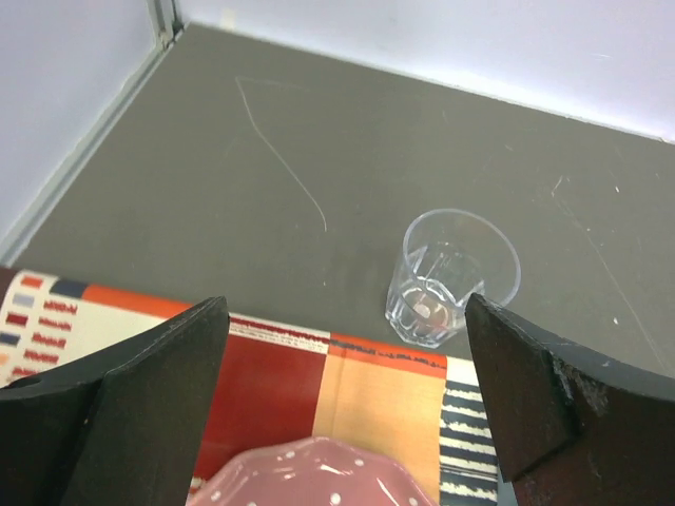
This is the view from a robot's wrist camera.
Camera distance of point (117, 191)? 37.2 centimetres
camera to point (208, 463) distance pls 26.4 centimetres
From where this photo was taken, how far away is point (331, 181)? 41.9 centimetres
